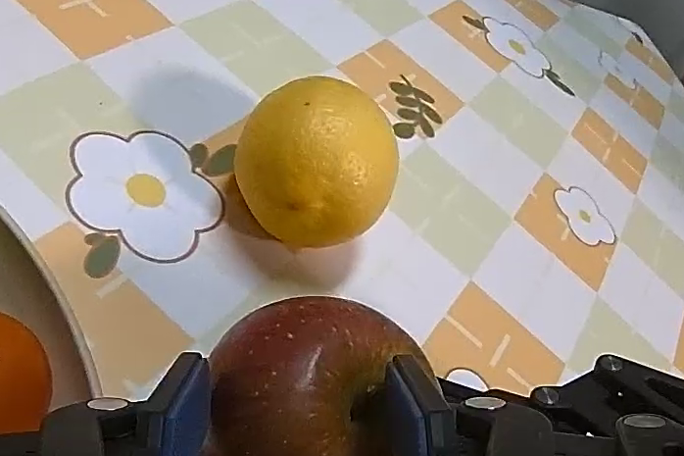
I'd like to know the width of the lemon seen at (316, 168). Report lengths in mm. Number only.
54
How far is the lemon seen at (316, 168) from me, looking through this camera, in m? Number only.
0.227
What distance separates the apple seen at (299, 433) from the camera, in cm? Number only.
14.4
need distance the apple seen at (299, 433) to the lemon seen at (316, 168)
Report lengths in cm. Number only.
10.1
